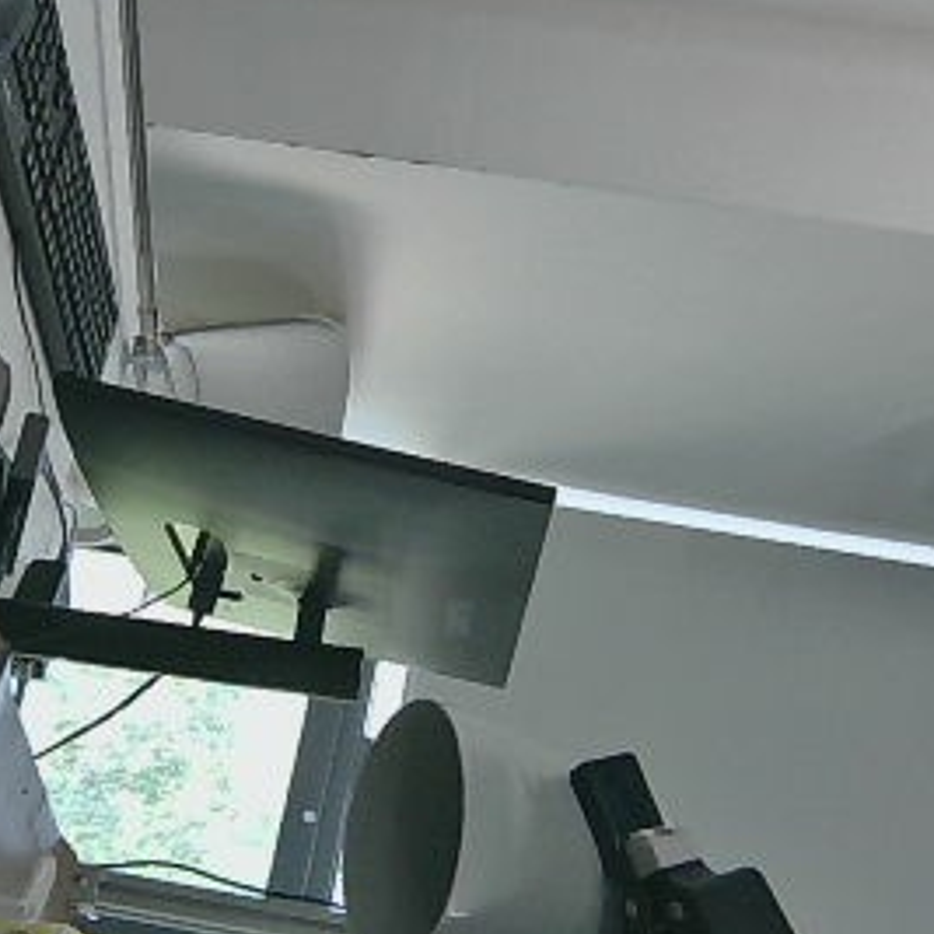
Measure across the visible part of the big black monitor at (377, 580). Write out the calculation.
Actual size ≈ 30.9 cm
Opposite edges: (110, 518), (522, 615)
Size in the image = √((522 − 110)² + (615 − 518)²) = 423 px
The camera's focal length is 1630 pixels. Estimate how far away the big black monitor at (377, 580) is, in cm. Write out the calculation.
Distance = focal length × actual size / size in the image = 1630 × 30.9 / 423 = 119.1 cm
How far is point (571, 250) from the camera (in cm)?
241.3
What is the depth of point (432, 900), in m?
0.54
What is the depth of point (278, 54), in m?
2.43
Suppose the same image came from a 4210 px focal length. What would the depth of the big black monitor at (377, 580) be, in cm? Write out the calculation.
Distance = focal length × actual size / size in the image = 4210 × 30.9 / 423 = 307.5 cm
